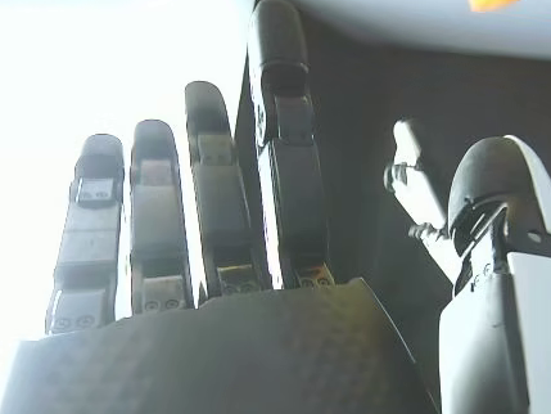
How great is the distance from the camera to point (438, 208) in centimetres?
36.3

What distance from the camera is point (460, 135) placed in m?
0.853

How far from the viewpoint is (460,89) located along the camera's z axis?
0.849m

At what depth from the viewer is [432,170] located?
1.184 feet

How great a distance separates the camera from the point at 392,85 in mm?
867

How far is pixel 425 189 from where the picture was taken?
36.8cm

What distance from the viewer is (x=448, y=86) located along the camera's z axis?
85.2cm
